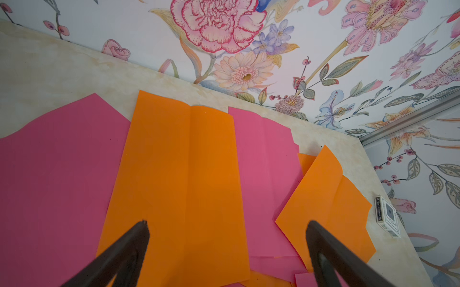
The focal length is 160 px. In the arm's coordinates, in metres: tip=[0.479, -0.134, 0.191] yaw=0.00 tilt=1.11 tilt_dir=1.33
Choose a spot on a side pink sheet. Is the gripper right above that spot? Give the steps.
Side pink sheet: pixel (49, 186)
Spot straight below the gripper: (173, 244)
Gap right in the image: about -0.160 m
Gap up in the image: about 0.055 m
Image right, in the arm's axes = (cos(yaw), sin(yaw)) = (cos(0.00), sin(0.00)) = (1.000, 0.000)
Image up, in the arm's axes = (-sin(yaw), cos(yaw)) = (0.000, 1.000)
Move = gap right * image right + gap up * image up = -0.160 * (1.000, 0.000) + 0.055 * (0.000, 1.000) = (-0.160, 0.055) m
New position = tip + move = (0.479, -0.134) + (-0.160, 0.055) = (0.319, -0.079) m
Length of the move = sqrt((-0.160)^2 + 0.055^2) = 0.169 m
Lined up (within 0.02 m)? 0.169 >= 0.02, so no
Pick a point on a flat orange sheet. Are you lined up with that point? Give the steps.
Flat orange sheet: pixel (179, 174)
Spot straight below the gripper: (173, 244)
Gap right in the image: about -0.008 m, after correcting for the viewing angle (in raw pixels, the point is right of the landing spot)
Gap up in the image: about 0.097 m
Image right, in the arm's axes = (cos(yaw), sin(yaw)) = (cos(0.00), sin(0.00)) = (1.000, 0.000)
Image up, in the arm's axes = (-sin(yaw), cos(yaw)) = (0.000, 1.000)
Move = gap right * image right + gap up * image up = -0.008 * (1.000, 0.000) + 0.097 * (0.000, 1.000) = (-0.008, 0.097) m
New position = tip + move = (0.479, -0.134) + (-0.008, 0.097) = (0.471, -0.037) m
Length of the move = sqrt((-0.008)^2 + 0.097^2) = 0.097 m
Lined up (within 0.02 m)? 0.097 >= 0.02, so no
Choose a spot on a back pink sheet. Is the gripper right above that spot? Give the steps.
Back pink sheet: pixel (263, 174)
Spot straight below the gripper: (173, 244)
Gap right in the image: about 0.173 m
Gap up in the image: about 0.128 m
Image right, in the arm's axes = (cos(yaw), sin(yaw)) = (cos(0.00), sin(0.00)) = (1.000, 0.000)
Image up, in the arm's axes = (-sin(yaw), cos(yaw)) = (0.000, 1.000)
Move = gap right * image right + gap up * image up = 0.173 * (1.000, 0.000) + 0.128 * (0.000, 1.000) = (0.173, 0.128) m
New position = tip + move = (0.479, -0.134) + (0.173, 0.128) = (0.652, -0.006) m
Length of the move = sqrt(0.173^2 + 0.128^2) = 0.215 m
Lined up (within 0.02 m)? 0.215 >= 0.02, so no
